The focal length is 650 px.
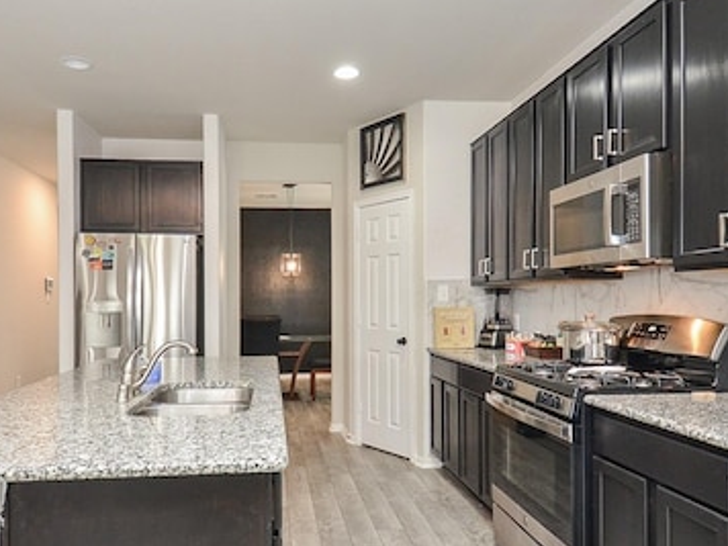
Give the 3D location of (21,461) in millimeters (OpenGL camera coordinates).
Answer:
(-727, -400, -1318)

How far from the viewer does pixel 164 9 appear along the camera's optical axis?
10.7ft

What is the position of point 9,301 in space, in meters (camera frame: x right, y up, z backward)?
(-3.76, -0.31, -6.67)

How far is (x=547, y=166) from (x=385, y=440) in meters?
2.63

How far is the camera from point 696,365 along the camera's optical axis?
2.61m

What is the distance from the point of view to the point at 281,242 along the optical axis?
34.3ft

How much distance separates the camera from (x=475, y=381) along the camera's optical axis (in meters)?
3.74

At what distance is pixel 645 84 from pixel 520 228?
4.53 feet

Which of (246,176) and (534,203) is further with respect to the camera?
(246,176)

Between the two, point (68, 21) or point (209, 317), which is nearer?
point (68, 21)

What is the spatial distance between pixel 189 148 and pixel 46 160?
190 cm

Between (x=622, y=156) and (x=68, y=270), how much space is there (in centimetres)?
409

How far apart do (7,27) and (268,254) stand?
703 cm

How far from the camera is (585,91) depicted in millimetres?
3148

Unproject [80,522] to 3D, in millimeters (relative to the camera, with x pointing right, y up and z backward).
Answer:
(-634, -558, -1388)

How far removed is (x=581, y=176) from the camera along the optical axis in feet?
10.4

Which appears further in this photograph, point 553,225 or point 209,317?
point 209,317

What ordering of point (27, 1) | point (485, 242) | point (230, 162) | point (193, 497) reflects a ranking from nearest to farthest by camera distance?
point (193, 497), point (27, 1), point (485, 242), point (230, 162)

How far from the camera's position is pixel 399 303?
5.10 m

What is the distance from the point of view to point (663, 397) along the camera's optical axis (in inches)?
91.5

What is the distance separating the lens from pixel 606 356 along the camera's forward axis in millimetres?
3110

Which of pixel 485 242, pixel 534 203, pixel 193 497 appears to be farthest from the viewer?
pixel 485 242

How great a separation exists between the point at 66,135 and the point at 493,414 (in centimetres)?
393
